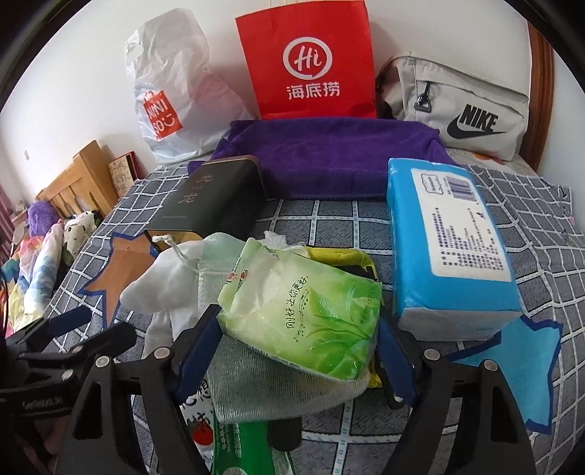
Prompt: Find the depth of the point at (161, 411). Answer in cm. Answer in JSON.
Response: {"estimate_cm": 4.2}

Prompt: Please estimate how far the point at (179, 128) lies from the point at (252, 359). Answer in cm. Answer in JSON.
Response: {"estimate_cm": 41.4}

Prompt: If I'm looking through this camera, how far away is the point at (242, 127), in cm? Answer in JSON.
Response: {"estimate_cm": 37.7}

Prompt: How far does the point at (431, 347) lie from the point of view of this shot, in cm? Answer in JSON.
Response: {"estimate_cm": 12.9}

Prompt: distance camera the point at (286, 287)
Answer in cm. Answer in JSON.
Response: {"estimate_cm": 10.9}

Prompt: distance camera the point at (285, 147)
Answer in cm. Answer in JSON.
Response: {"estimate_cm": 35.9}

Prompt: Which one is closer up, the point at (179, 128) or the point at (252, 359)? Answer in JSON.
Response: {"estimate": "point at (252, 359)"}

